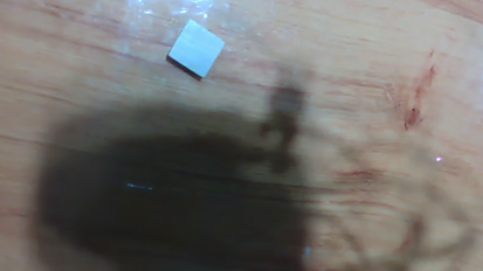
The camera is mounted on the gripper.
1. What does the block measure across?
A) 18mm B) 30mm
B) 30mm
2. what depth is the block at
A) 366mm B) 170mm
A) 366mm
